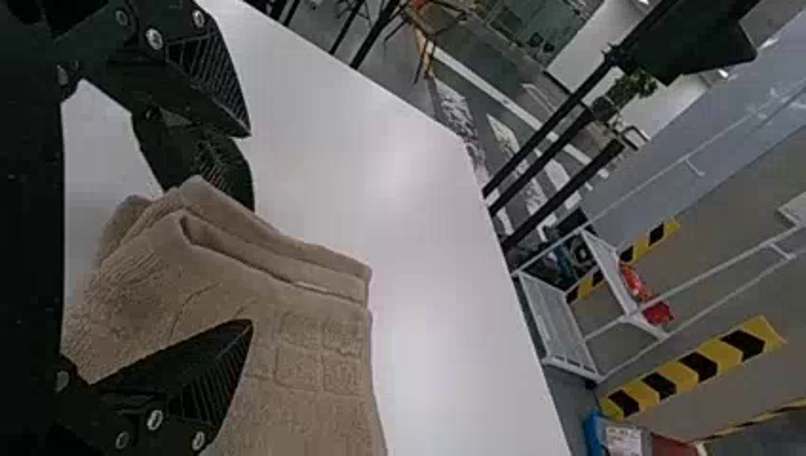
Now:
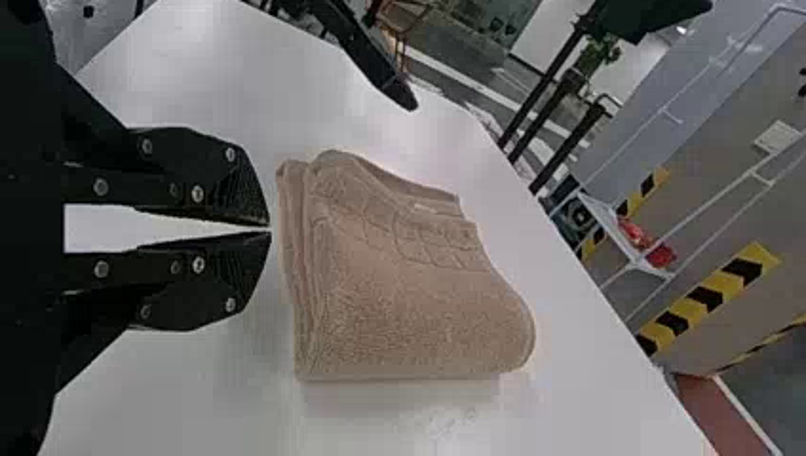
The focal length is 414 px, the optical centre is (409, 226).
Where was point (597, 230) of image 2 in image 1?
[597, 272]
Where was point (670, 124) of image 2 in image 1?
[689, 175]
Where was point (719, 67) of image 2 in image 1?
[758, 120]
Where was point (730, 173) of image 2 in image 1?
[747, 238]
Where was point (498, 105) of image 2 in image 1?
[521, 121]
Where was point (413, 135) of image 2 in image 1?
[368, 164]
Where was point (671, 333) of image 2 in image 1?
[657, 396]
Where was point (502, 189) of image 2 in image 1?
[464, 242]
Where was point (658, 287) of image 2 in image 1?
[650, 346]
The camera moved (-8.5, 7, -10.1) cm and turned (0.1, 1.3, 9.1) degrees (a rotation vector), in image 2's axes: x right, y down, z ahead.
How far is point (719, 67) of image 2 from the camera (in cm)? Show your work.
Same point in image 1: (758, 120)
Lens distortion: small
Without the rotation = (758, 120) rotated by (-0.1, -1.3, -9.1) degrees = (722, 71)
Parallax in y = 71 - 67 = 4 px, too small to triangulate
Depth ≈ 200.2 cm
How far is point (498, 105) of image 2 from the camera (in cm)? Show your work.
Same point in image 1: (521, 121)
Lens distortion: small
Without the rotation = (521, 121) rotated by (-0.1, -1.3, -9.1) degrees = (493, 107)
Parallax in x = 493 - 498 = -5 px, too small to triangulate
Depth ≈ 548.2 cm
